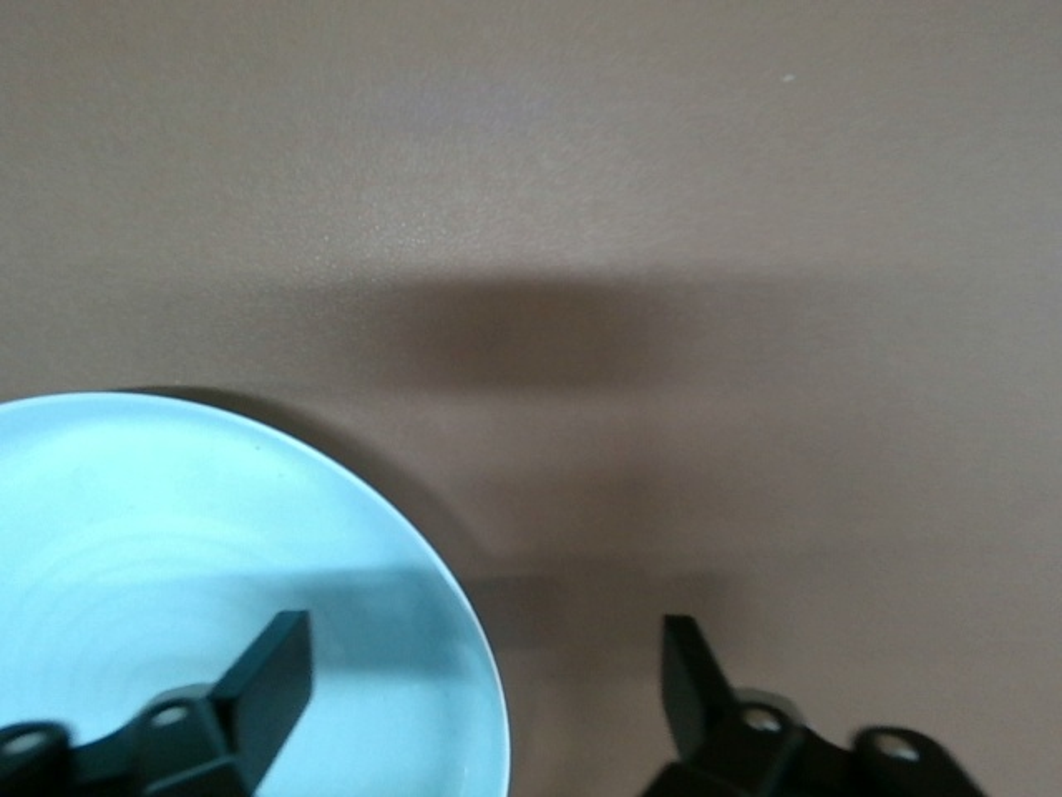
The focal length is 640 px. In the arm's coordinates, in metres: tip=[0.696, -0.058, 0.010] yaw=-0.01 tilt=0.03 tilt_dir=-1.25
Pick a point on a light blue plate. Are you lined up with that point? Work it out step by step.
Light blue plate: at (168, 522)
Where the gripper would land: (495, 611)
Error right in the picture: about -0.084 m
Error up in the picture: about 0.029 m
Picture right, in the arm's axes = (cos(yaw), sin(yaw)) = (cos(-0.01), sin(-0.01)) = (1.000, -0.010)
Picture up, in the arm's axes = (-sin(yaw), cos(yaw)) = (0.010, 1.000)
Move = error right * picture right + error up * picture up = -0.084 * (1.000, -0.010) + 0.029 * (0.010, 1.000) = (-0.084, 0.030) m
Target = tip + move = (0.696, -0.058) + (-0.084, 0.030) = (0.612, -0.028) m
Length of the move = sqrt((-0.084)^2 + 0.030^2) = 0.089 m
Lined up (within 0.02 m)? 0.089 >= 0.02, so no
